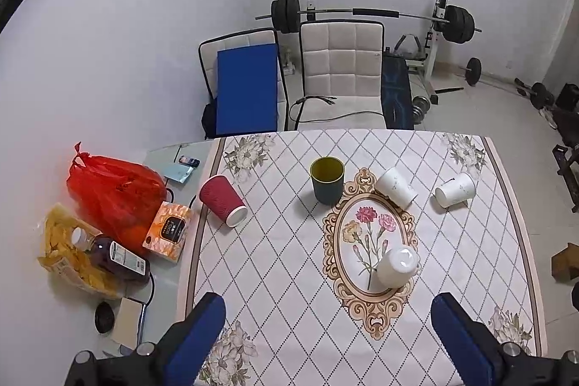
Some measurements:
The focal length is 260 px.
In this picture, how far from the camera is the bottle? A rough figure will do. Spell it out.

Forty-one centimetres

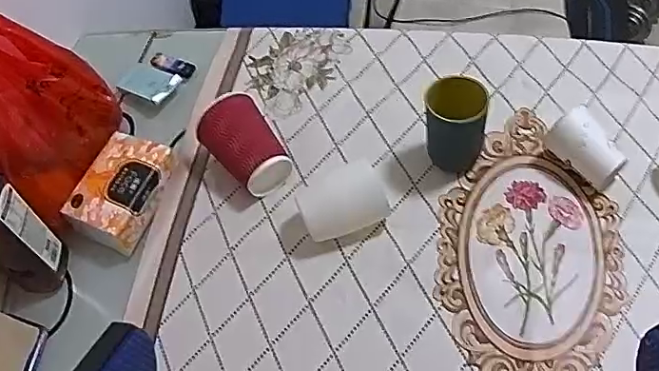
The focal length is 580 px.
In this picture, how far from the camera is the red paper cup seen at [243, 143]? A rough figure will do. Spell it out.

Sixty-five centimetres

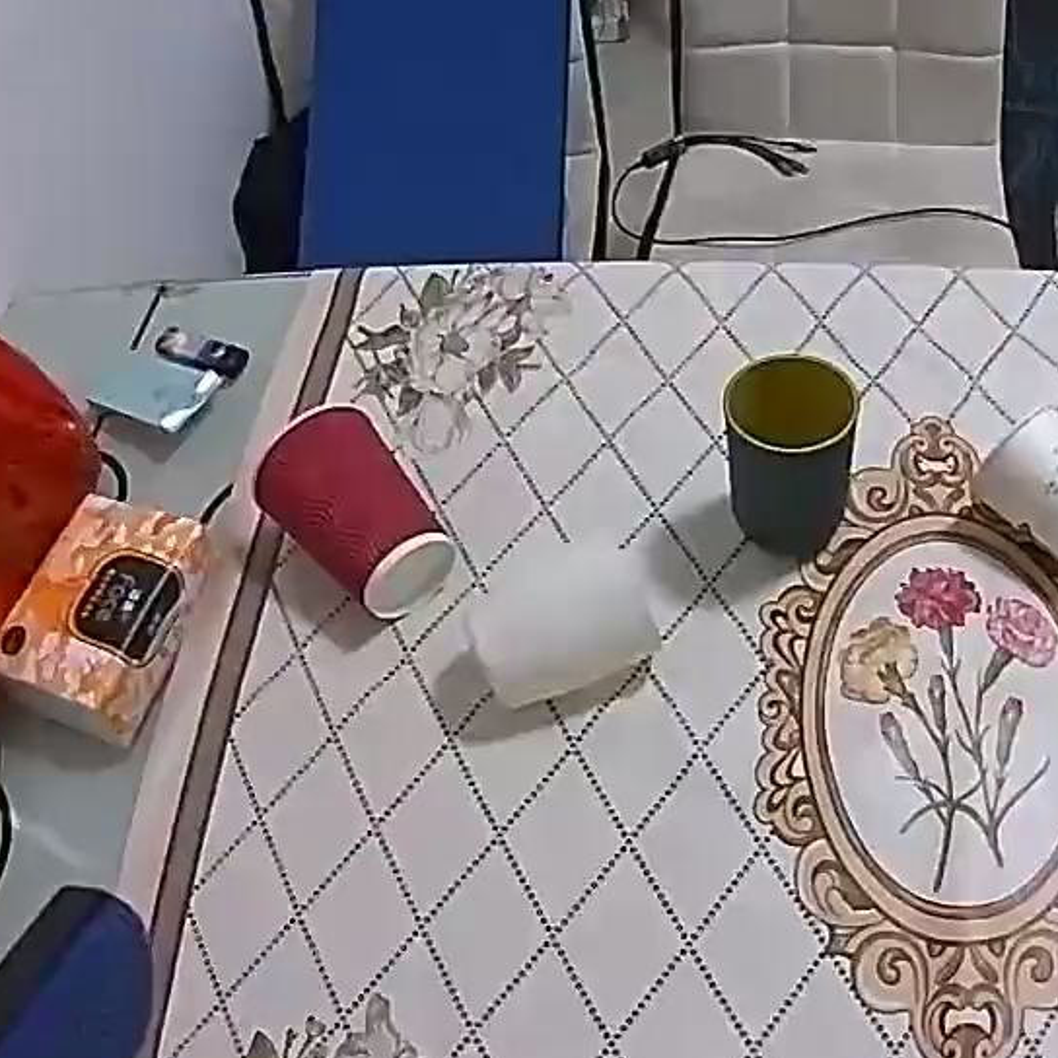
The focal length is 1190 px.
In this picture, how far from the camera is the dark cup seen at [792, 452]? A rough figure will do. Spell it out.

Sixty centimetres

